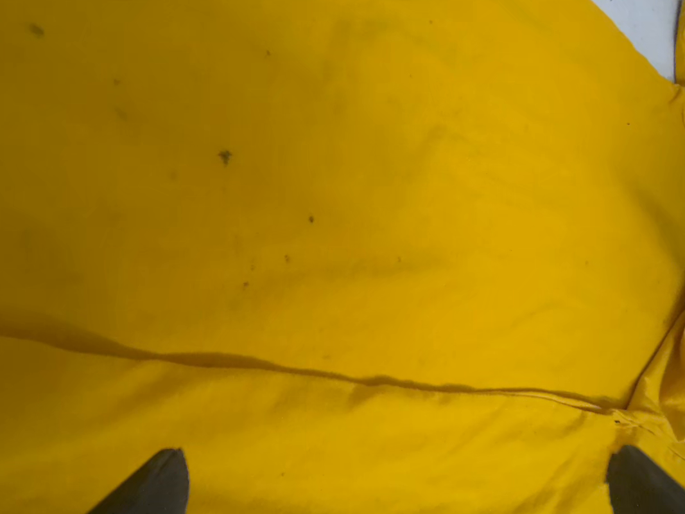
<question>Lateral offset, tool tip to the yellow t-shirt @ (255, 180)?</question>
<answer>It's 0.049 meters left.</answer>
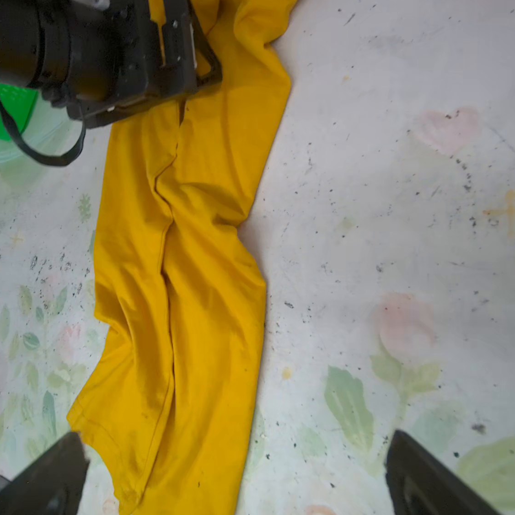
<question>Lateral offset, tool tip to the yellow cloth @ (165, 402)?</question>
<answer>It's 0.058 meters left.</answer>
